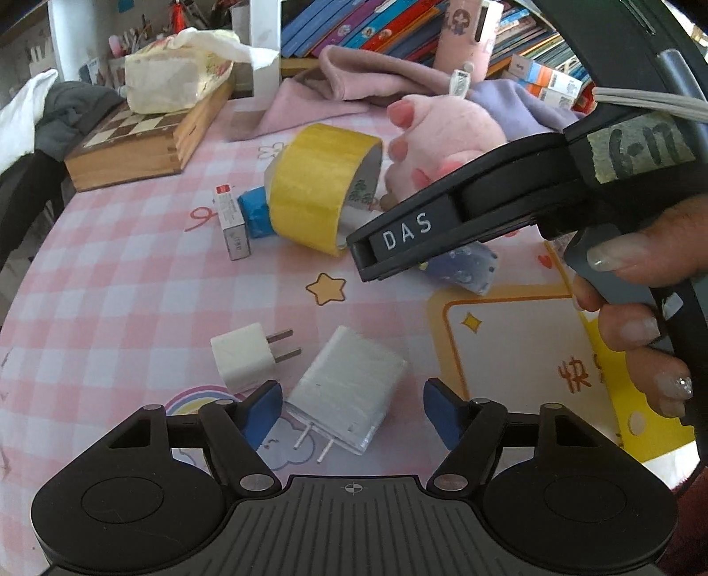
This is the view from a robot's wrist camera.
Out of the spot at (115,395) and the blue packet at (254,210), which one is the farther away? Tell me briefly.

The blue packet at (254,210), I'd say.

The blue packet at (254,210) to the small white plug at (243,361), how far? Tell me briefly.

Approximately 11.2cm.

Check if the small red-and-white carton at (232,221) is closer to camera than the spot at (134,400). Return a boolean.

False

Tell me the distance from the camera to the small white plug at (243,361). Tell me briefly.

Roughly 15.3cm.

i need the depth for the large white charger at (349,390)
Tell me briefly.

It's about 14.9cm away.

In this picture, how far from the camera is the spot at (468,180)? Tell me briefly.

Somewhere near 8.6cm.

